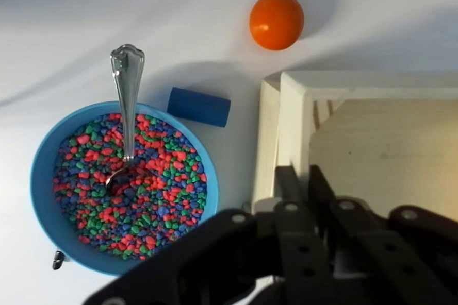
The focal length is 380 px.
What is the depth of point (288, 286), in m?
0.083
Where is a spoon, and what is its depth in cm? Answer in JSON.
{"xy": [127, 55], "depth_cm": 26.6}
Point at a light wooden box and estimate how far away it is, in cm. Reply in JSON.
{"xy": [437, 141], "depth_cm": 21.7}
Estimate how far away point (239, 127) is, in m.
0.411
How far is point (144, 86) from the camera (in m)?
0.394
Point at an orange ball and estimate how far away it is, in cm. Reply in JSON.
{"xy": [276, 14], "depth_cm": 33.9}
